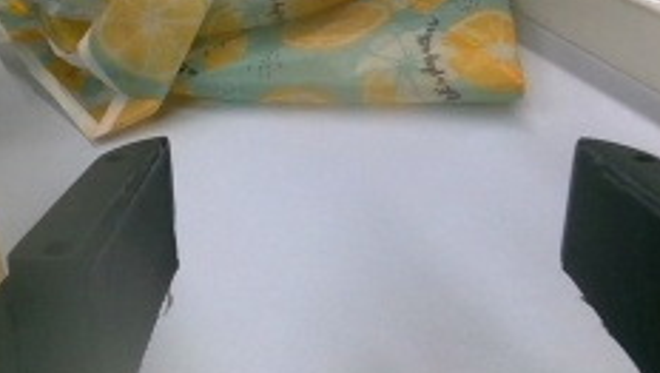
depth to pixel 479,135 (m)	0.231
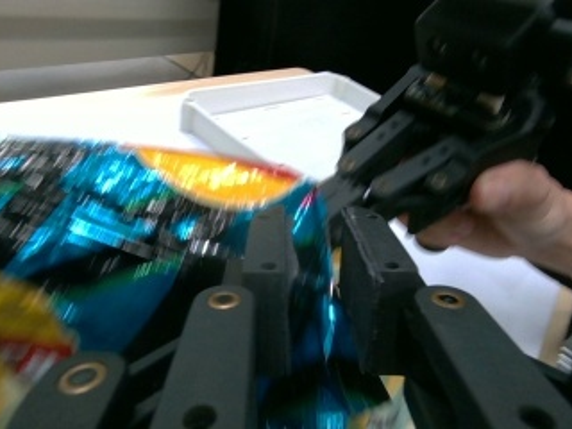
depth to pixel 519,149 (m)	0.177
